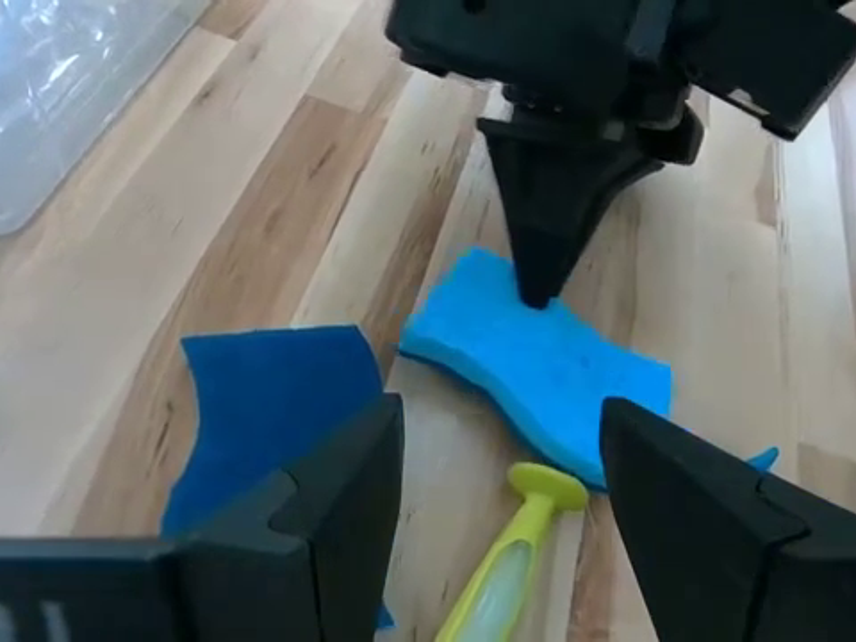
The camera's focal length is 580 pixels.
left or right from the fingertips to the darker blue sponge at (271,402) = left
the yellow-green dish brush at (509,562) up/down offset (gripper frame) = 8.9 cm down
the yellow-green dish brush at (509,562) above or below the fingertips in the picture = below
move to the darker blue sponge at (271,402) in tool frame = 7.9 cm left; 4.2 cm down; 9.0 cm forward
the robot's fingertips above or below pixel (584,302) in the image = below
